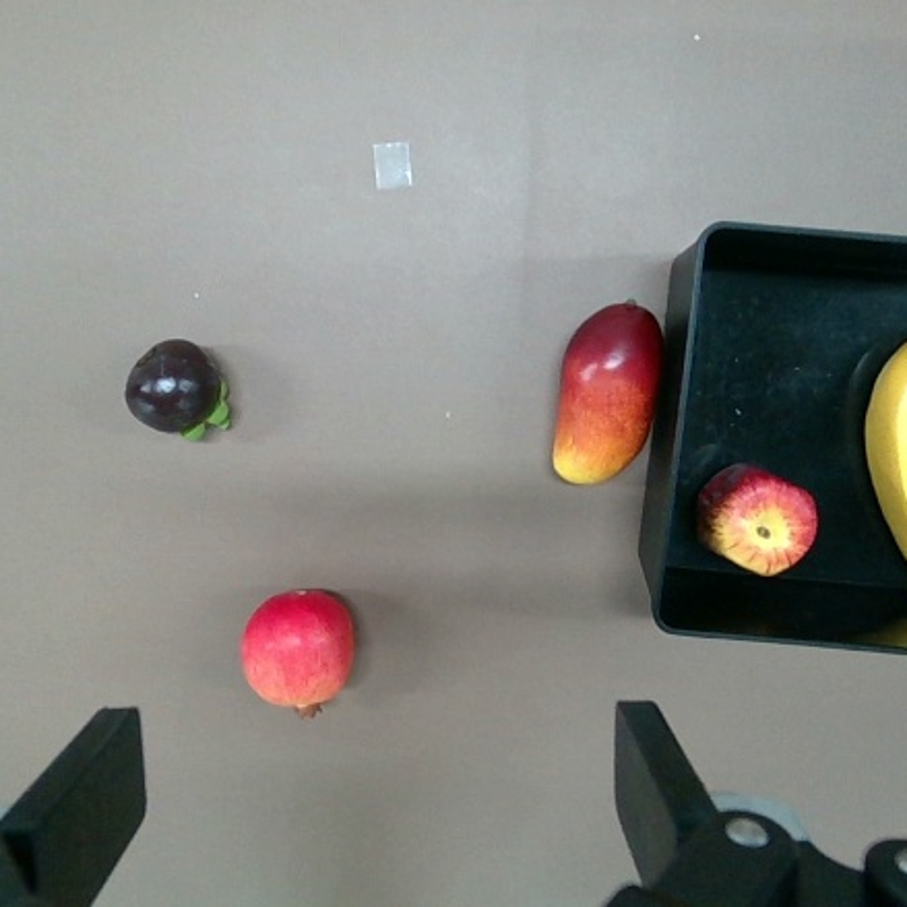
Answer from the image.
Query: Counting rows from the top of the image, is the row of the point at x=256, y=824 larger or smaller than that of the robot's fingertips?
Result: larger
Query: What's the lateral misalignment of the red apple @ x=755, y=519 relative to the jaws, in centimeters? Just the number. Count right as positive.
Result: +20.8
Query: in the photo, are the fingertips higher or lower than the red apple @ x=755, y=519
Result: lower
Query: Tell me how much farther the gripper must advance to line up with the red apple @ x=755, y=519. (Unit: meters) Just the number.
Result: 0.328
